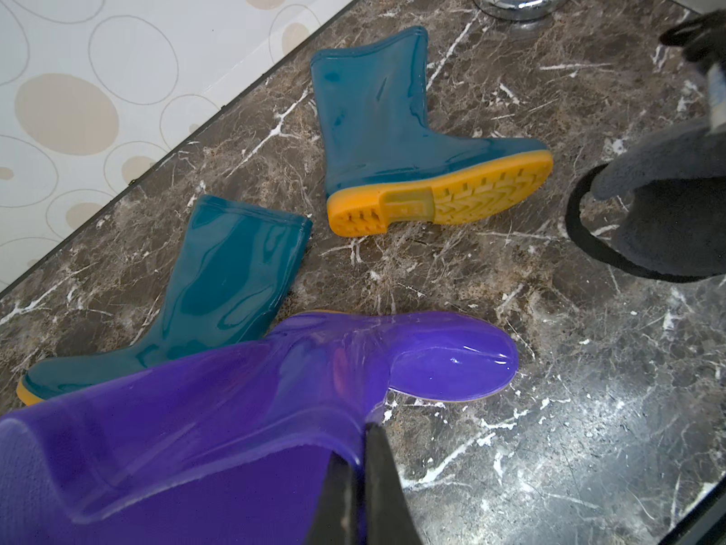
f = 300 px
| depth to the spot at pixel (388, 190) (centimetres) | 33.2 |
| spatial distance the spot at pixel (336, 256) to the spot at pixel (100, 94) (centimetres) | 38.6 |
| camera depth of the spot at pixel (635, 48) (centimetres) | 40.0 |
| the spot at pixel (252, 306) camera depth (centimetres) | 36.0 |
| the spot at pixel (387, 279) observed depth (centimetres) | 37.3 |
